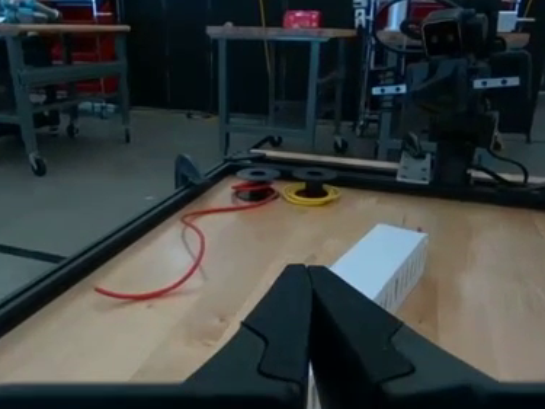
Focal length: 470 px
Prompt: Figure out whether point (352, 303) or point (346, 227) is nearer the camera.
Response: Point (352, 303).

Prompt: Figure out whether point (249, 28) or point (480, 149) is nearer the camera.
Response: Point (480, 149).

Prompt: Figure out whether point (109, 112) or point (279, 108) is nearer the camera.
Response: Point (279, 108).

